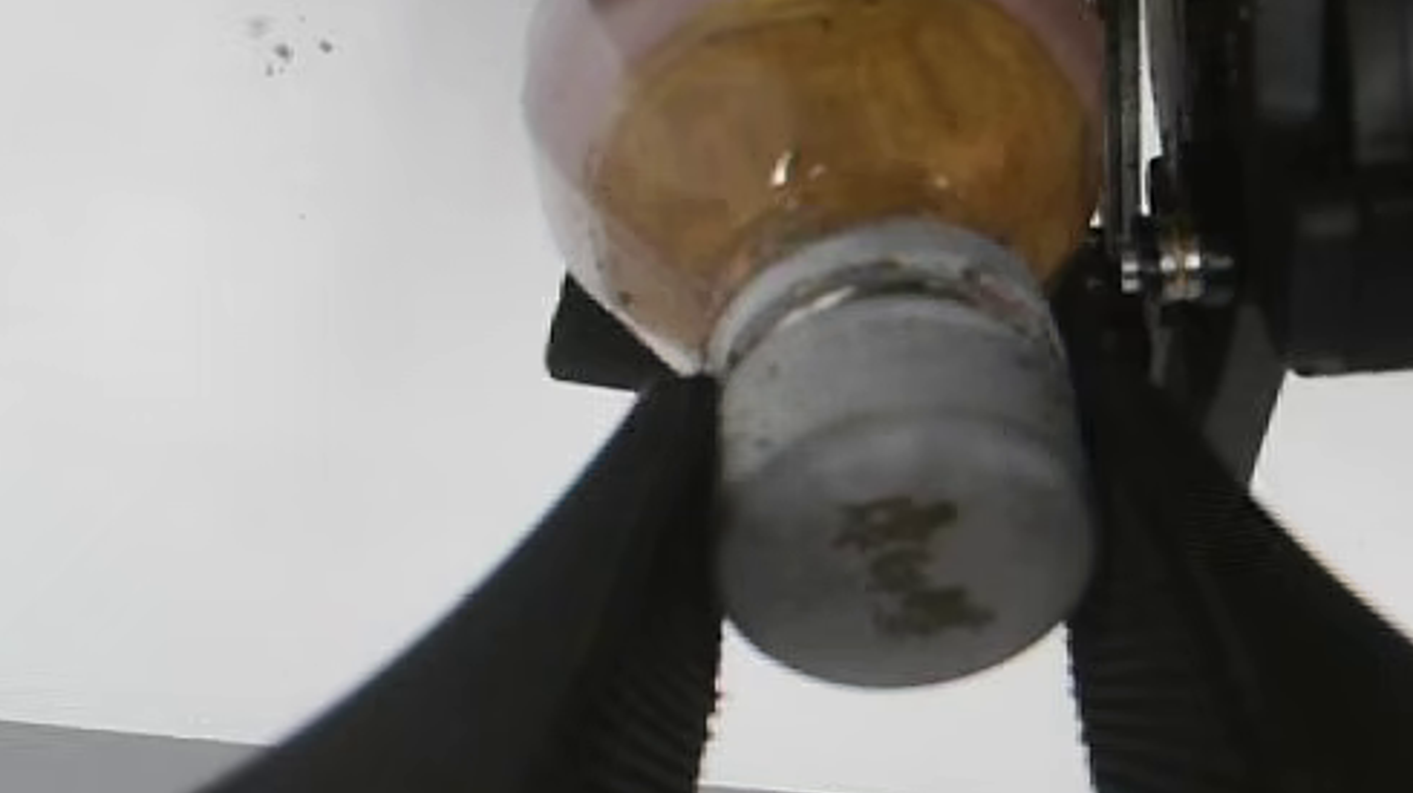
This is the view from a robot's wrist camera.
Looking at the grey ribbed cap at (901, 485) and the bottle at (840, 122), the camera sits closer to the grey ribbed cap.
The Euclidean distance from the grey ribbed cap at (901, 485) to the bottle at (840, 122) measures 3.6 cm.
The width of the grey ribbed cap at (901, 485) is 2.7 cm.
